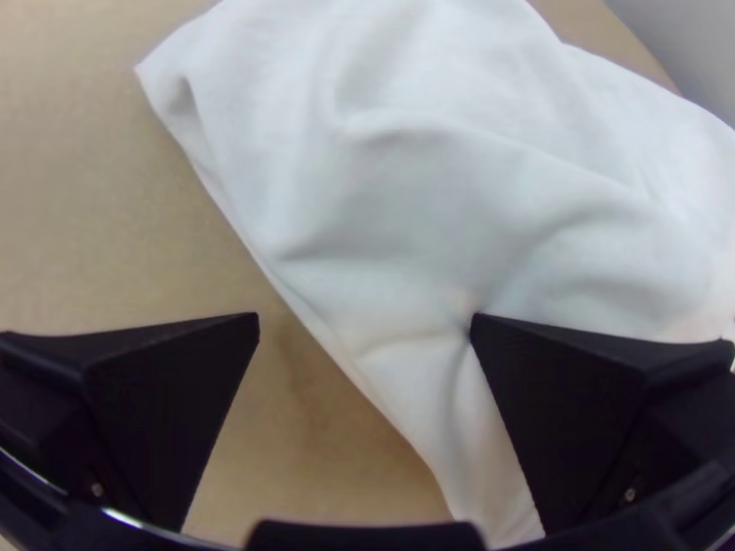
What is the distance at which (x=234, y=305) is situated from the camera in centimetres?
12.1

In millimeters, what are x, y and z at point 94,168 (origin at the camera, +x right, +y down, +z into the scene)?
(-120, -42, 115)

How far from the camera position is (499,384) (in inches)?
3.53

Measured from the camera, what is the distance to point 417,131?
9.5 centimetres

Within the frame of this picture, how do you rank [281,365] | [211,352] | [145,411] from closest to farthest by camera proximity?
[145,411], [211,352], [281,365]

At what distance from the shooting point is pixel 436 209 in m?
0.10

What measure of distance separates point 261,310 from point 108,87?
0.435 ft

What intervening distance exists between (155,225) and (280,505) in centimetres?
12.1

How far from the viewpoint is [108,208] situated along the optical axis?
0.377ft

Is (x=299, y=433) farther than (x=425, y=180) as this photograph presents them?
Yes

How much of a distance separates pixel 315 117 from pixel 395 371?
82 mm

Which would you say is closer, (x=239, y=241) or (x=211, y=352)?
(x=211, y=352)

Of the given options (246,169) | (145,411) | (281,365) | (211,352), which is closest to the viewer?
(145,411)

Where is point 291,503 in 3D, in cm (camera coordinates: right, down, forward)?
(-3.0, 9.2, 11.7)

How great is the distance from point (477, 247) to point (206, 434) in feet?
0.30

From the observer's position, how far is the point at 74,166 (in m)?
0.11

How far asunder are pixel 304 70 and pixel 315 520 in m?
0.17

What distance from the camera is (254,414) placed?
4.67 inches

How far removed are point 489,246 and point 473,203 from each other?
1.4 centimetres

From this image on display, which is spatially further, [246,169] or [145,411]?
[246,169]

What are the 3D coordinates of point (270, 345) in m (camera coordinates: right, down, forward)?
(-0.035, 0.026, 0.122)

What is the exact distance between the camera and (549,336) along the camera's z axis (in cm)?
6.8

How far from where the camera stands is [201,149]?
0.375 feet
